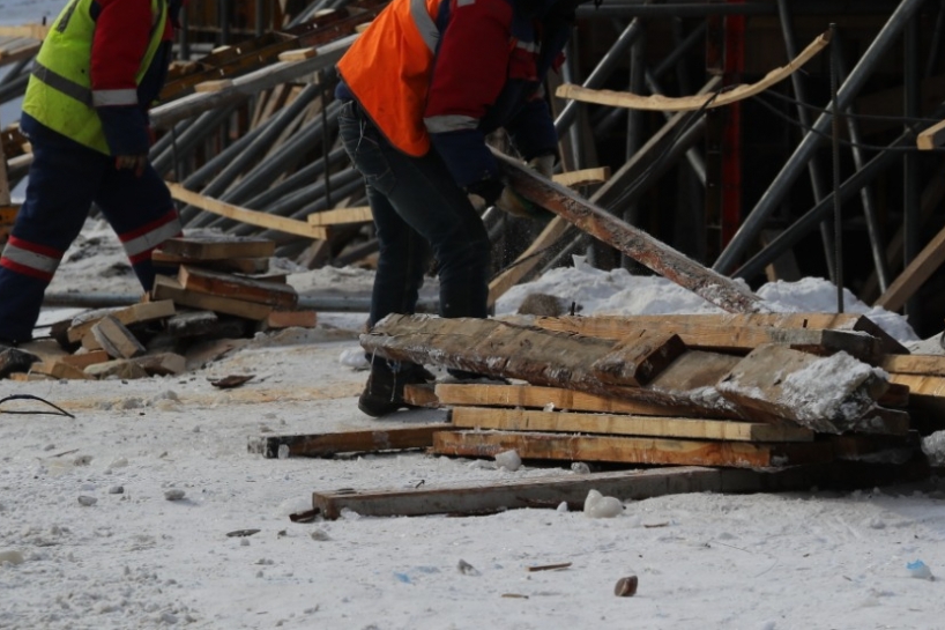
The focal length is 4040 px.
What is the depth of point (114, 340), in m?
17.125
